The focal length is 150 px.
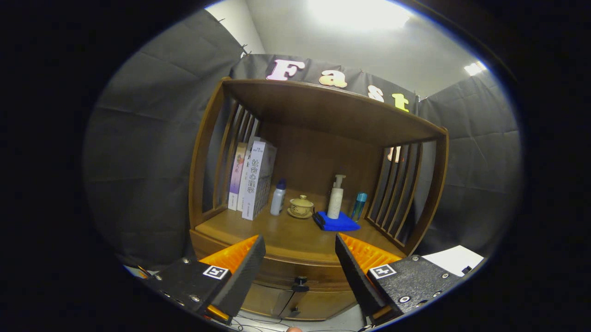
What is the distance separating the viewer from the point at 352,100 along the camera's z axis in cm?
25.4

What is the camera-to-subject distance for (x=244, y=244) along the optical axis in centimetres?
11.6

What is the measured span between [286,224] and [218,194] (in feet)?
0.725

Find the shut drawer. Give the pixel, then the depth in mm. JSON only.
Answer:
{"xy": [295, 272], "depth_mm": 252}

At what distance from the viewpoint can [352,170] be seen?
1.921ft

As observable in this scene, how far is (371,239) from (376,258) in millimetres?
381

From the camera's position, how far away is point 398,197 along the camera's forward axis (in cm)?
39.7

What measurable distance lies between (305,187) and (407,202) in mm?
375

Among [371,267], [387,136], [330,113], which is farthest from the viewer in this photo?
[387,136]

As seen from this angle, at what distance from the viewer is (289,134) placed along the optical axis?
58.4 centimetres

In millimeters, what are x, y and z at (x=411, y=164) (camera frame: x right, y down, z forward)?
(358, -26, 389)

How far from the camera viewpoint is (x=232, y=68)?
2.981 ft

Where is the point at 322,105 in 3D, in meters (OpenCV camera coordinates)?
(0.054, -0.176, 0.315)

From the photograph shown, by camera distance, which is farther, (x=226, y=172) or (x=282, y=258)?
(x=226, y=172)

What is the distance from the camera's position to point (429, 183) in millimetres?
823

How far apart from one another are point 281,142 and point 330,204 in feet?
1.075

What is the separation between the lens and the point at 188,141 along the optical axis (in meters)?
0.708

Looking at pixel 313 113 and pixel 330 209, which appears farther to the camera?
pixel 330 209

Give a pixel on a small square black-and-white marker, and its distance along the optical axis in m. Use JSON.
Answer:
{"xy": [215, 272], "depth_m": 0.058}
